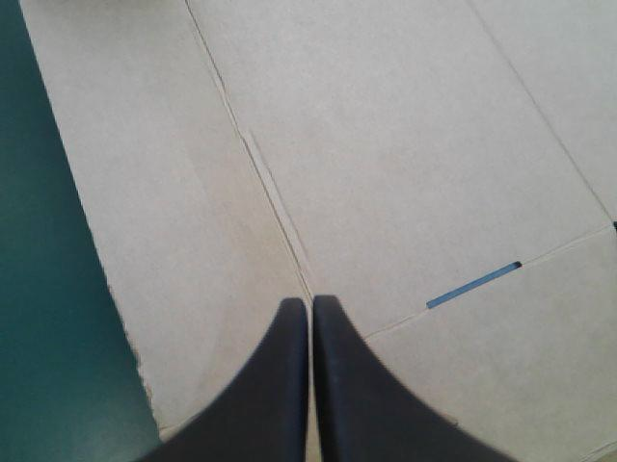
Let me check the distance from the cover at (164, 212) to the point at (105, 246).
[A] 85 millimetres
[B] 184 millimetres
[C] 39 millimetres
C
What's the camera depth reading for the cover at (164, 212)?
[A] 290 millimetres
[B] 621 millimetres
A
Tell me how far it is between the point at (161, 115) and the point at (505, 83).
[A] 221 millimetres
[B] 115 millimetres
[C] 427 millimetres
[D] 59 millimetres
A
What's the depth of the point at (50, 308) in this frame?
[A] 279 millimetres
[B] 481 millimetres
A
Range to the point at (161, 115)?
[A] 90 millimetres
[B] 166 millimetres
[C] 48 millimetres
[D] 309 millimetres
D
